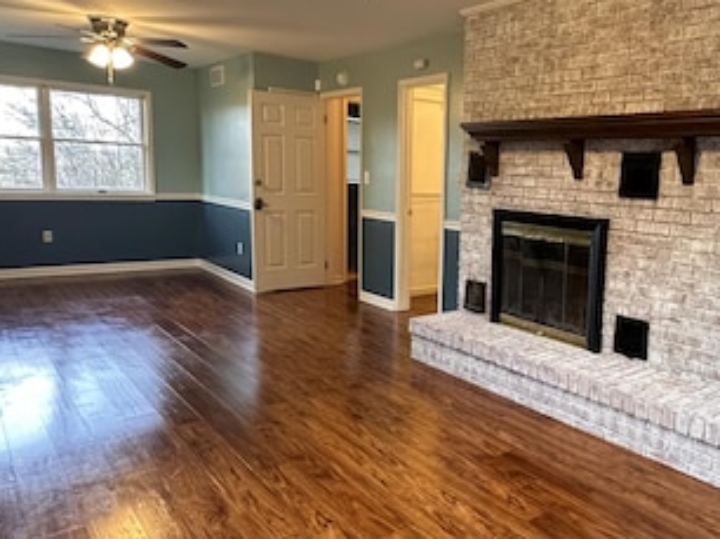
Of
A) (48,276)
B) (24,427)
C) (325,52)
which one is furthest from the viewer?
(48,276)

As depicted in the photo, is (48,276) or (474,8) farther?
(48,276)

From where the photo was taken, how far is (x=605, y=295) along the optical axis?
3.34 metres

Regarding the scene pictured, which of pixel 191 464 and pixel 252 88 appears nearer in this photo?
pixel 191 464

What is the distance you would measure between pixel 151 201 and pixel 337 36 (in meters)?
3.60

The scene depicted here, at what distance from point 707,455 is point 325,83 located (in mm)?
5496

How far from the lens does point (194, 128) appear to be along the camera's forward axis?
26.9 ft

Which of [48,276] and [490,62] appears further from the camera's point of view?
[48,276]

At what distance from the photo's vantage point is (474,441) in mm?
3077

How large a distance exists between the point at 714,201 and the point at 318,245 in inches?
197

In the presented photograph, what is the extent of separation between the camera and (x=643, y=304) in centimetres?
312

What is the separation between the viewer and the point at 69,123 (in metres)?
7.63

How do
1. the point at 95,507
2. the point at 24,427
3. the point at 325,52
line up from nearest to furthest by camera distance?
1. the point at 95,507
2. the point at 24,427
3. the point at 325,52

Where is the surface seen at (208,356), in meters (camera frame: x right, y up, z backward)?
(-0.97, -0.61, -4.70)

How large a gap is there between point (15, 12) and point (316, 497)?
4866 mm

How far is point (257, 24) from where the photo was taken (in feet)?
17.3

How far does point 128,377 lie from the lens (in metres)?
4.29

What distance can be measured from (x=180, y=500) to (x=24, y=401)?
1657 millimetres

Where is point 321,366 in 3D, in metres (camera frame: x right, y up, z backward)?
(-0.20, -0.66, -4.40)

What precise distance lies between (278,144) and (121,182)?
215 centimetres

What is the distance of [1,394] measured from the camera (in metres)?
4.11

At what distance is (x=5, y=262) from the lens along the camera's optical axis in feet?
24.8

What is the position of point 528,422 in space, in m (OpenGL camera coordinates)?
(0.96, -0.85, -3.26)
